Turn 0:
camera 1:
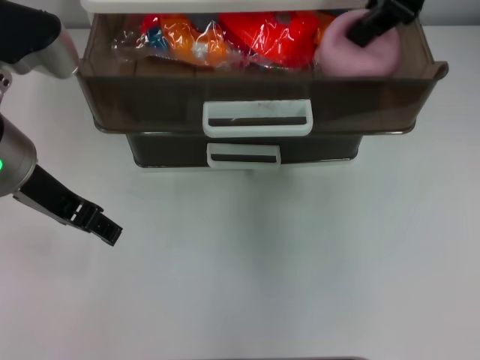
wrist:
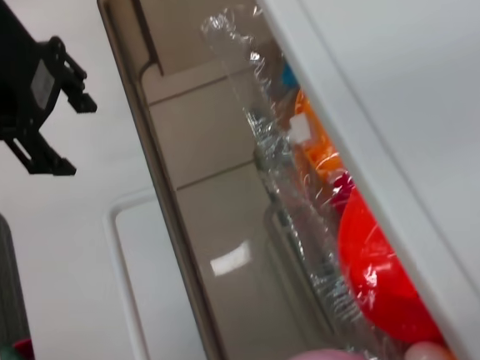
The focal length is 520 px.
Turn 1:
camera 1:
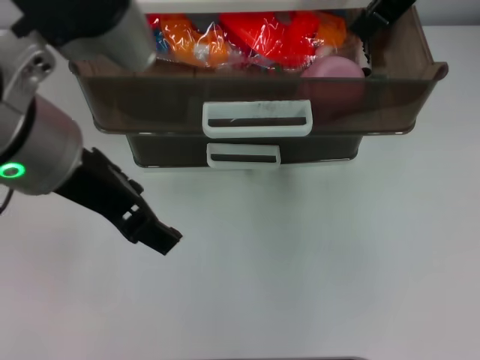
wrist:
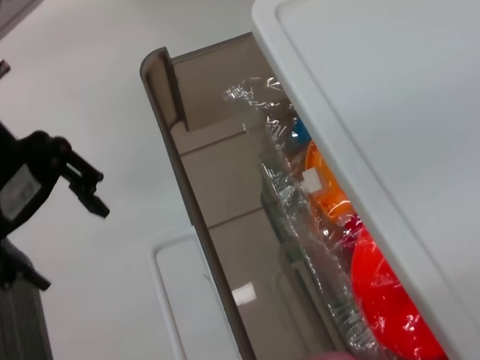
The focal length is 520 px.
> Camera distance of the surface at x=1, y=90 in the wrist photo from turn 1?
64.4 cm
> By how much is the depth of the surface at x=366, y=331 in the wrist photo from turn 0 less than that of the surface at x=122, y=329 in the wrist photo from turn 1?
26.4 cm
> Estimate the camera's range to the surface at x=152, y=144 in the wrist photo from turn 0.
23.8 cm
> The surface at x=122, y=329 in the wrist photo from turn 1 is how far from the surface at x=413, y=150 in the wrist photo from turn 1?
36.1 cm
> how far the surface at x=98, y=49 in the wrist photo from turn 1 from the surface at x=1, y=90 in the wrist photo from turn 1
13.3 cm
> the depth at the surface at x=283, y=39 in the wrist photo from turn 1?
29.8 cm
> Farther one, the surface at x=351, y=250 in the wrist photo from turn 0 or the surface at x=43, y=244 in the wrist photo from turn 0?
the surface at x=43, y=244 in the wrist photo from turn 0
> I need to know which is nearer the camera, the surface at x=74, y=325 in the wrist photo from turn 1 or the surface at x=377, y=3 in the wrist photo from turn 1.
the surface at x=377, y=3 in the wrist photo from turn 1
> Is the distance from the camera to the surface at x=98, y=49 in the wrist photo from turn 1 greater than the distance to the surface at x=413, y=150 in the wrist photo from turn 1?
yes
